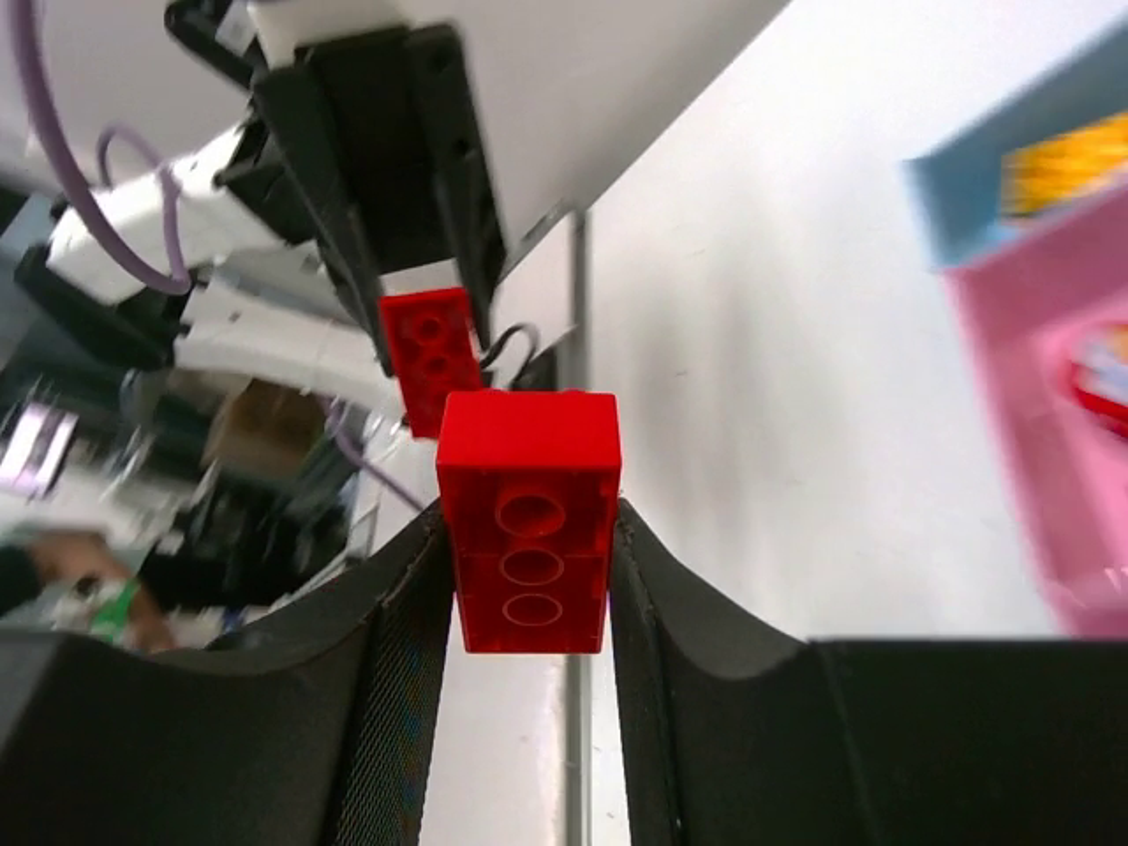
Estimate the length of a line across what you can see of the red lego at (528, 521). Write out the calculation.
True size ≈ 3.0 cm
Edge pixels: (447, 520), (612, 523)
Size in pixels = √((612 − 447)² + (523 − 520)²) = 165 px
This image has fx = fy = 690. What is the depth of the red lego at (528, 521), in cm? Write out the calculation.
Depth = focal length × true size / size in pixels = 690 × 3.0 / 165 = 12.5 cm
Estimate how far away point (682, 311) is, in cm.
58.8
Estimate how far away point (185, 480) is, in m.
3.346
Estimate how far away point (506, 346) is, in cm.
84.4
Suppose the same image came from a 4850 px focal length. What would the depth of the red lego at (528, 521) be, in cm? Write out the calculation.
Depth = focal length × true size / size in pixels = 4850 × 3.0 / 165 = 88.2 cm
